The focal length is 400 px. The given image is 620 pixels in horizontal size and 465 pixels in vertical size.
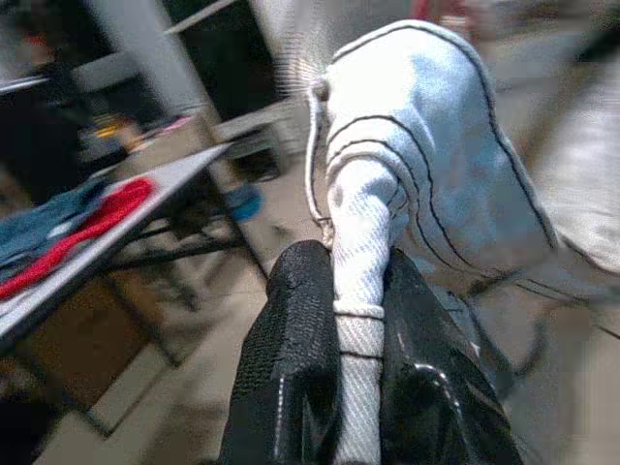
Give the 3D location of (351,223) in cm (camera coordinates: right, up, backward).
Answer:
(0.7, 0.3, -7.3)

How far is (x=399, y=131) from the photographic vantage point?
8.2 centimetres

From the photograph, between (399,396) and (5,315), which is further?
(5,315)

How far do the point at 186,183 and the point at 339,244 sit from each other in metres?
0.777

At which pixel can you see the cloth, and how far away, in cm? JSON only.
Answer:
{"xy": [364, 290], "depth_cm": 6.7}

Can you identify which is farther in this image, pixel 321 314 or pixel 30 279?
pixel 30 279

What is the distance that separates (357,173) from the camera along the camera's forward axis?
78 millimetres

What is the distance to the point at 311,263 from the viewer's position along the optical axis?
0.073m

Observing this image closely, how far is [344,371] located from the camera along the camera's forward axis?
0.204 feet

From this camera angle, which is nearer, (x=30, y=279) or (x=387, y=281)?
(x=387, y=281)

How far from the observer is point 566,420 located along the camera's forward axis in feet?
2.682

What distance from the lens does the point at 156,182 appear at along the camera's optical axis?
0.855 metres

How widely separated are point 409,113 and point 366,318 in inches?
1.94

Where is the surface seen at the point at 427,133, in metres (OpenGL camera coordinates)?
(0.026, 0.024, -0.089)

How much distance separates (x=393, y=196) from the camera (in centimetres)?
7.9

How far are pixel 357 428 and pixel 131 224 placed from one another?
2.250ft

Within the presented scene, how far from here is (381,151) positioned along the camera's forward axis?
7.8 cm

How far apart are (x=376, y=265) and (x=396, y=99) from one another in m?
0.042
